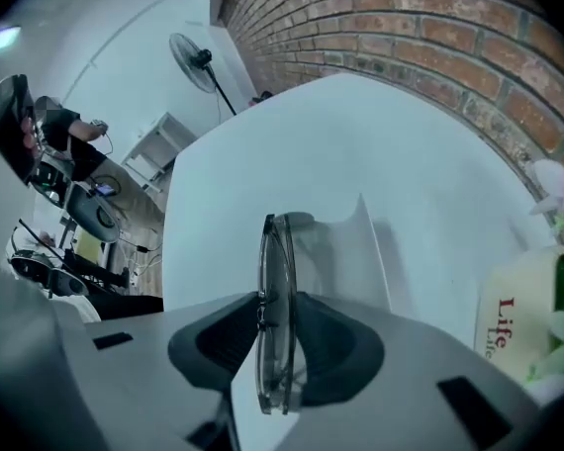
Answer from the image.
3D dist the white table at (260, 141) to pixel (270, 200) (centimeters) ... 14.4
pixel (197, 164) depth (centimeters) ... 32.2
nearest pick (pixel (183, 155), pixel (221, 278)) ... pixel (221, 278)
